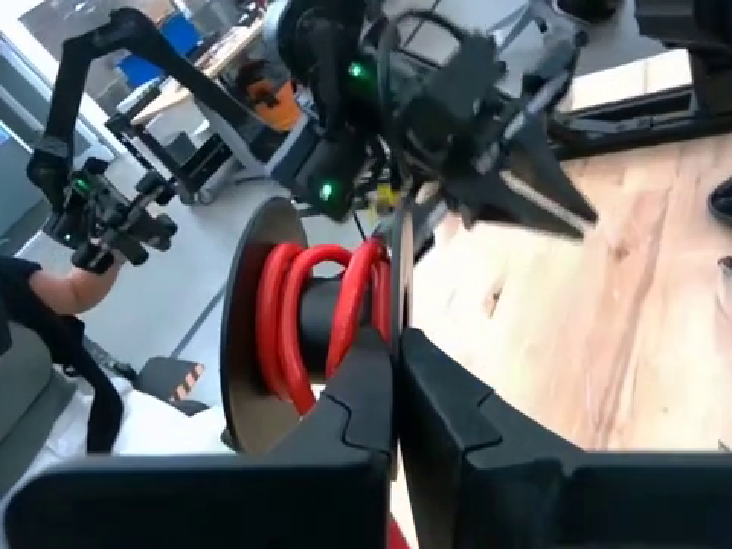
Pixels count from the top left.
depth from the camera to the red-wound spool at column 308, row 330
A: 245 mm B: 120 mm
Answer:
B
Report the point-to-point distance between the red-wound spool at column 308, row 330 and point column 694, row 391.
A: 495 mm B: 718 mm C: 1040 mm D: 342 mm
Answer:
D
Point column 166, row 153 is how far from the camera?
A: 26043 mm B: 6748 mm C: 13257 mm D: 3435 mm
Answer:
D
